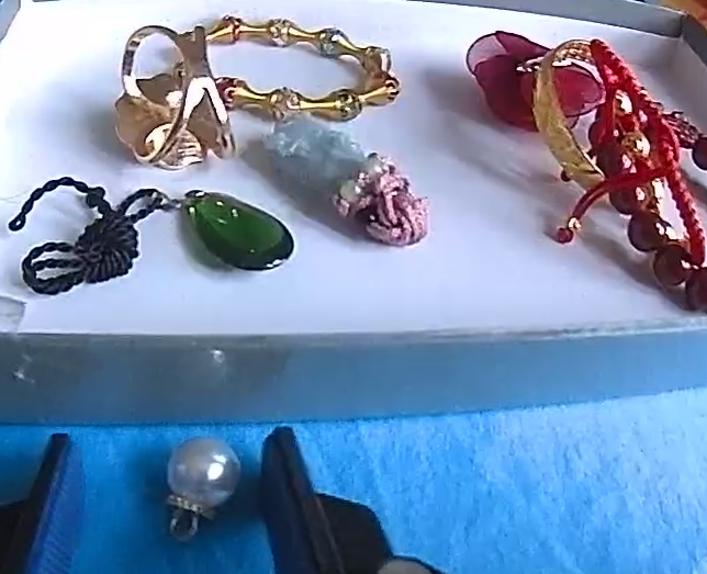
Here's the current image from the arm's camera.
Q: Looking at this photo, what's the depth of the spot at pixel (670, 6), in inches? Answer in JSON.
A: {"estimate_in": 14.9}
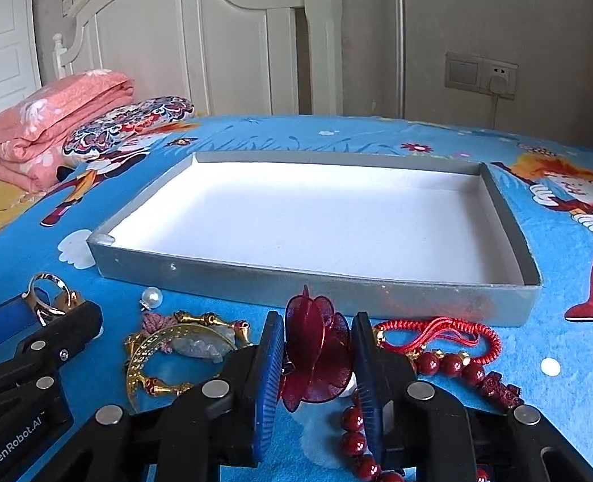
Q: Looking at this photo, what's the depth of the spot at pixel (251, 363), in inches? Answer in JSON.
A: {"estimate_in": 3.6}
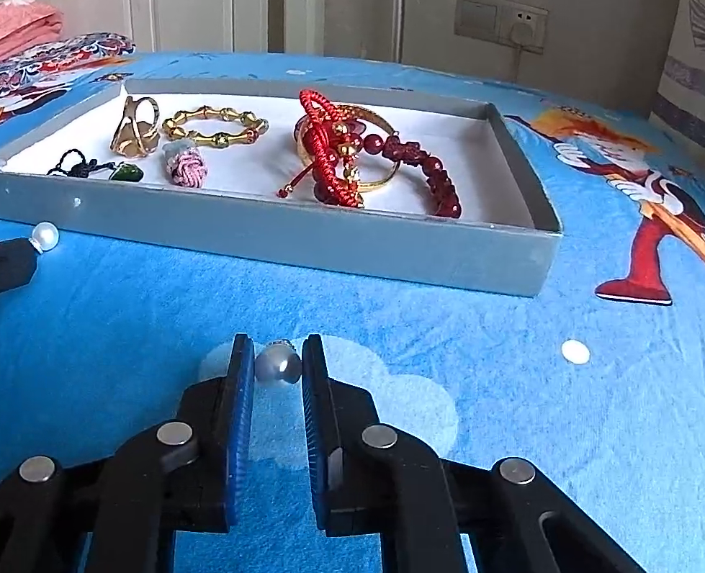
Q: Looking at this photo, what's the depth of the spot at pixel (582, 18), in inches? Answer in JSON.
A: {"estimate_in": 24.4}
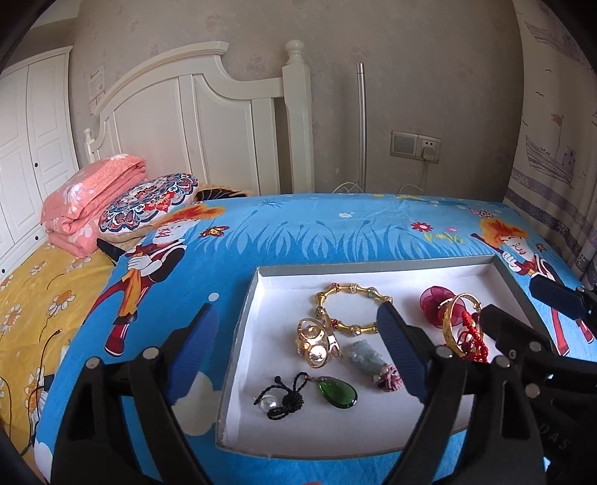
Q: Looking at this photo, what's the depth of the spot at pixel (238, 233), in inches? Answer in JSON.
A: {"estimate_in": 13.2}
